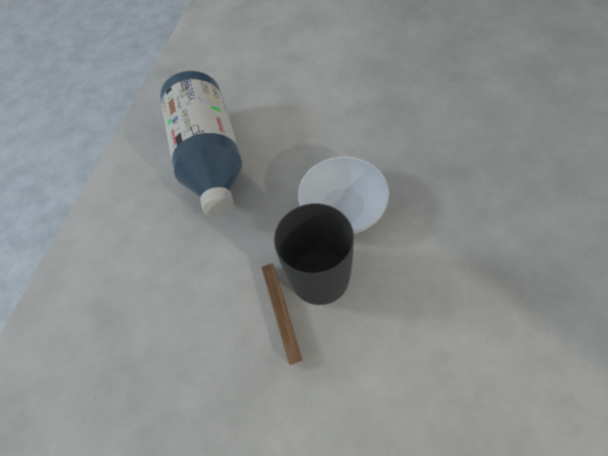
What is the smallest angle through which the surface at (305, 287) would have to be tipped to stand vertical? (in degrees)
2°.
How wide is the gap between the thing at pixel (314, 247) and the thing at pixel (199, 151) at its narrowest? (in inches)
2.9 inches.
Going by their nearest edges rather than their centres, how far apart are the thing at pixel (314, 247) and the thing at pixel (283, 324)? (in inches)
0.4 inches.
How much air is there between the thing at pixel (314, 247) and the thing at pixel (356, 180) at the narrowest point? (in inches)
0.3 inches.
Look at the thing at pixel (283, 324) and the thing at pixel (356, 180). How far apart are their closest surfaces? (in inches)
2.1 inches.
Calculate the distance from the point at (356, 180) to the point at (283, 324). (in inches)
6.6 inches.
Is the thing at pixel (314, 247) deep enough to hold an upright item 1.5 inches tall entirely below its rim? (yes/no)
Yes.
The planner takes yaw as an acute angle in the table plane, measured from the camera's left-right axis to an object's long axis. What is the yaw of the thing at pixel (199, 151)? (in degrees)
72°.
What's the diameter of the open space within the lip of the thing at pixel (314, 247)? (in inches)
2.3 inches.
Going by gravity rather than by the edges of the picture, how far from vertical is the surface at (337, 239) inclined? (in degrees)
2°.
